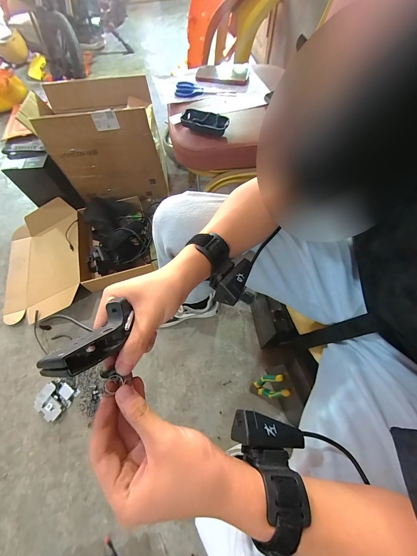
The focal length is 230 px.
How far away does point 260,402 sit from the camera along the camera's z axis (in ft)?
2.367

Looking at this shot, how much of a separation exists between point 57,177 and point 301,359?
0.958 meters

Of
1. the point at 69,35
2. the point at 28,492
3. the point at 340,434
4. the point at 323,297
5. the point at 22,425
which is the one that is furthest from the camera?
the point at 69,35

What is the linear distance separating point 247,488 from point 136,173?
945 millimetres

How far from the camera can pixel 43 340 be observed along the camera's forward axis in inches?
30.35

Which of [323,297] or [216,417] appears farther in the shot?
[216,417]

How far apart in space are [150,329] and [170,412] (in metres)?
0.626

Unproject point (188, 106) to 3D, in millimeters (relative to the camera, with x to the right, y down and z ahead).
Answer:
(-48, -405, 548)

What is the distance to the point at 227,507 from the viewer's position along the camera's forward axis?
0.185 m

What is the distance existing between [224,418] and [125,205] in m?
0.850

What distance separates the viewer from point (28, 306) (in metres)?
0.797

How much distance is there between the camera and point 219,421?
27.92 inches

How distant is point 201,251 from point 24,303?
82.5 centimetres

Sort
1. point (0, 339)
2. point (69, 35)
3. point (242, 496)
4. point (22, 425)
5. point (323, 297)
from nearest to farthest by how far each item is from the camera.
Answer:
point (242, 496) → point (323, 297) → point (22, 425) → point (0, 339) → point (69, 35)

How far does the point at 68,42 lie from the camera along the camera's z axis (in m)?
1.044

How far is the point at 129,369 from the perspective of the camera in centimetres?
21.1

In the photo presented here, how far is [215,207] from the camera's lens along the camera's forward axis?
0.355 meters

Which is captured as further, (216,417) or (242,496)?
(216,417)

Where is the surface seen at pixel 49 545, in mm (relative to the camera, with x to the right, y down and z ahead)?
(-388, 654, 568)

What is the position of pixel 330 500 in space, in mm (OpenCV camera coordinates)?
(109, 199, 207)

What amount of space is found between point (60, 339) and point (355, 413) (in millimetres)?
829

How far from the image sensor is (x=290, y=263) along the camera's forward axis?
1.273 feet
